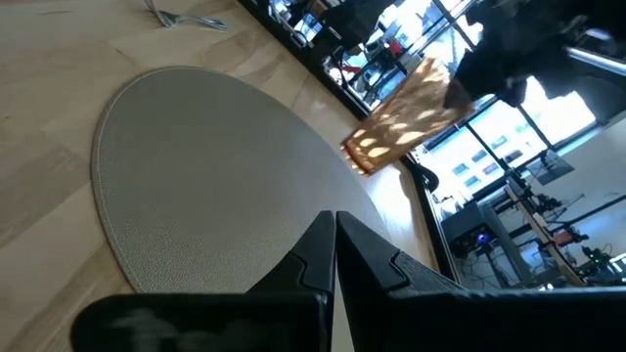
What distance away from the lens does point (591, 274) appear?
2640mm

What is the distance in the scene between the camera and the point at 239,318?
1.34 inches

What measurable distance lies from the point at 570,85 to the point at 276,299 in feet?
1.435

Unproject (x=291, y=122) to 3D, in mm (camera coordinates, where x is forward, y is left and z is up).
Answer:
(470, 28, 77)

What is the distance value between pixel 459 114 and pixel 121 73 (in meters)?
0.354

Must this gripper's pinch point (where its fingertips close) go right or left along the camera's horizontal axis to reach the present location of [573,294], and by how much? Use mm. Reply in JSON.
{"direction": "right", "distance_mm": 20}

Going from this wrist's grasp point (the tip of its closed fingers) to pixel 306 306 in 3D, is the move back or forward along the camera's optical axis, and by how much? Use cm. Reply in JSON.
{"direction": "back", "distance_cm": 7.4}

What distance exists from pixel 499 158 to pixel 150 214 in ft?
14.805

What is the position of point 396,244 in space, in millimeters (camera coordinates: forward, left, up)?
(468, -126, -102)

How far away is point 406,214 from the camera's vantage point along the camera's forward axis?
0.582m

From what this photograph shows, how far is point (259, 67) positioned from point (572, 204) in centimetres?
420.5

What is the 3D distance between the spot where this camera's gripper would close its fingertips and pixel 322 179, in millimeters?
317

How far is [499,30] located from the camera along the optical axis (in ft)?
1.120

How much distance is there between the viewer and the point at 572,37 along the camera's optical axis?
0.337 m

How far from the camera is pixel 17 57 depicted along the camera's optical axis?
0.704 feet

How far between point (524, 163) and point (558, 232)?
39.88 inches

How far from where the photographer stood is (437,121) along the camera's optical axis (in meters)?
0.377

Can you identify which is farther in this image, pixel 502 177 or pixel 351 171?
pixel 502 177

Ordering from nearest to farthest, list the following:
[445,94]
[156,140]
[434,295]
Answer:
[434,295]
[156,140]
[445,94]

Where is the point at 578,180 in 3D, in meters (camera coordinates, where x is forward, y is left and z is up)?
(3.538, -3.009, -0.057)

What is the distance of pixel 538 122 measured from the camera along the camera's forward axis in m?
3.861

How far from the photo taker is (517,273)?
111.42 inches

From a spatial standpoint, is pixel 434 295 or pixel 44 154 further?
pixel 44 154

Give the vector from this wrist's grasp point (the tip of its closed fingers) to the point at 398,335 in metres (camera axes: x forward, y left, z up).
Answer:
(-0.053, -0.005, -0.010)

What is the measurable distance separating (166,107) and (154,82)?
0.031 meters

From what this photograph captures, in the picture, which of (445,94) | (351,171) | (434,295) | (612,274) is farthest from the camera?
(612,274)
